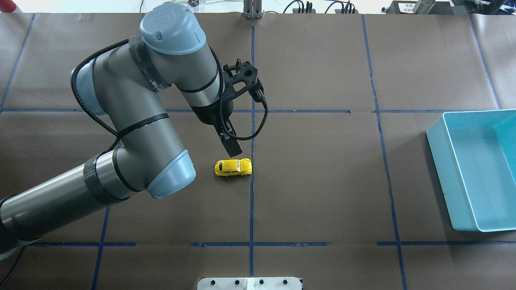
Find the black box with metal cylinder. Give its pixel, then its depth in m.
(406, 7), 1.102 m
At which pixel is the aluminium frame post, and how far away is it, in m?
(252, 9), 0.992 m
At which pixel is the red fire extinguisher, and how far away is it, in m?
(6, 6), 1.141 m
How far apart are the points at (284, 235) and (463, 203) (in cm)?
46.7
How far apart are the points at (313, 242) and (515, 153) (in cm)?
65.7
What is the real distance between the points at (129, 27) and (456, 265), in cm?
126.1
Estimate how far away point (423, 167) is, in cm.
83.5
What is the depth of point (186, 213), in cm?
78.7
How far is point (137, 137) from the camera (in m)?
0.388
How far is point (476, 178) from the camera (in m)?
0.821
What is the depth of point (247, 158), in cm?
82.7
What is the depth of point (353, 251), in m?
0.755
